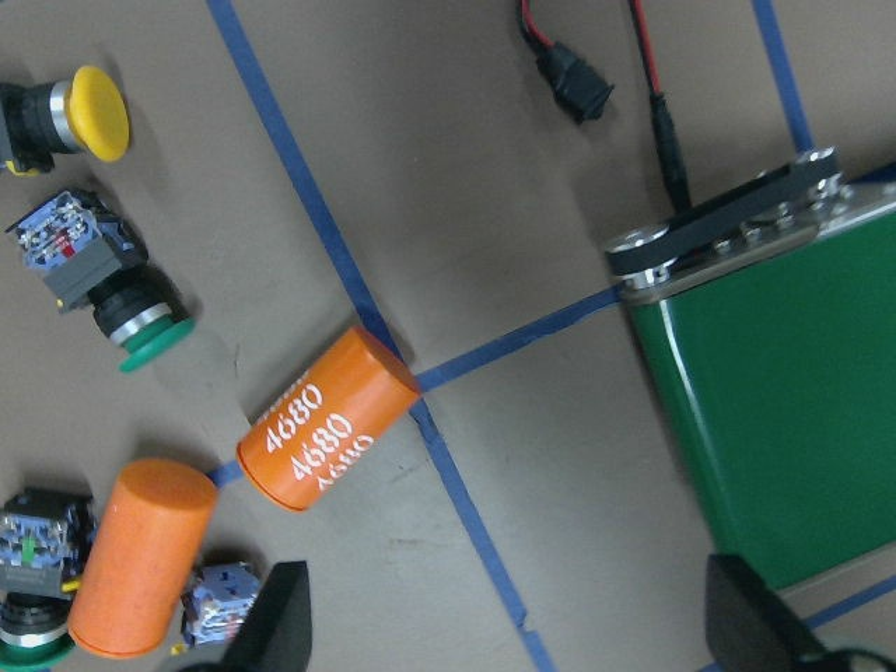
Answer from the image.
Relative to the gripper, how far over to the left or right is the yellow button at (94, 105)?
1) left by 162 millimeters
2) right by 162 millimeters
1
Project the fingertip-to-yellow button at (94, 105) vector onto the approach axis: how long is it?
1) 709 millimeters
2) 222 millimeters
3) 124 millimeters
4) 397 millimeters
3
